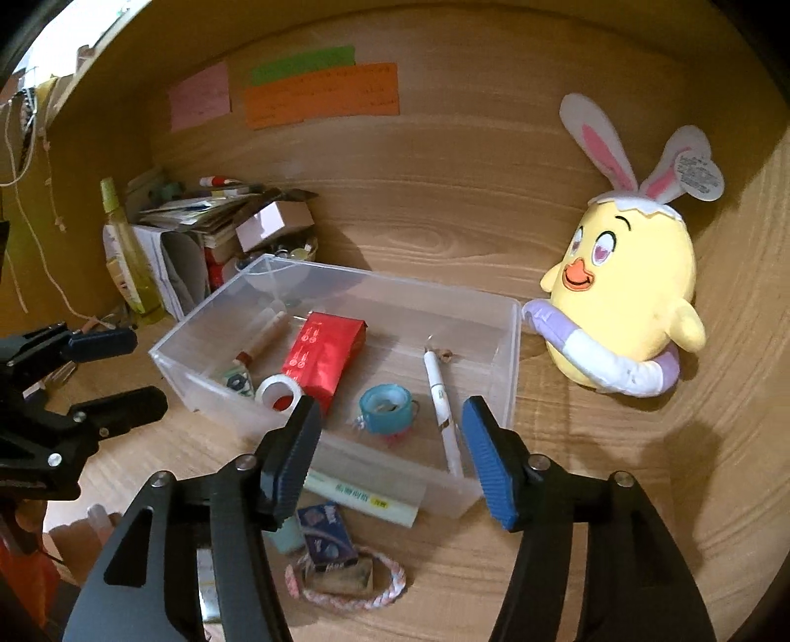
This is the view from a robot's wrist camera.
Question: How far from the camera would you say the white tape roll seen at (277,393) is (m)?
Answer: 0.223 metres

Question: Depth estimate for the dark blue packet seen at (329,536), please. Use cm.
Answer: 14.9 centimetres

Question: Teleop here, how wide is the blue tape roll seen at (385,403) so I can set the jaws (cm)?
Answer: 4.0 centimetres

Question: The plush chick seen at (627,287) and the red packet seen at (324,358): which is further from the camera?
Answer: the red packet

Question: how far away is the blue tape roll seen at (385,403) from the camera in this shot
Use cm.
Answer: 22.7 centimetres

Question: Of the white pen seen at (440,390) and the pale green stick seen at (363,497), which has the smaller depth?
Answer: the pale green stick

